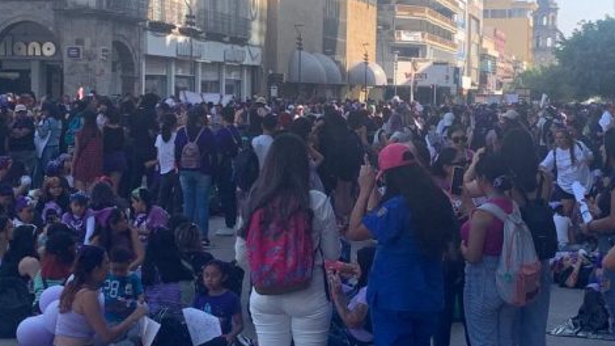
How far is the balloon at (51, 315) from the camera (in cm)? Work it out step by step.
Edges: (57, 300), (51, 334)
Real size ≈ 24.7 cm
Apparent size = √((57 − 51)² + (334 − 300)²) = 35 px
Focal length ≈ 1130 px
Distance from the camera = focal length × real size ÷ apparent size = 1130 × 24.7 ÷ 35 = 797.5 cm
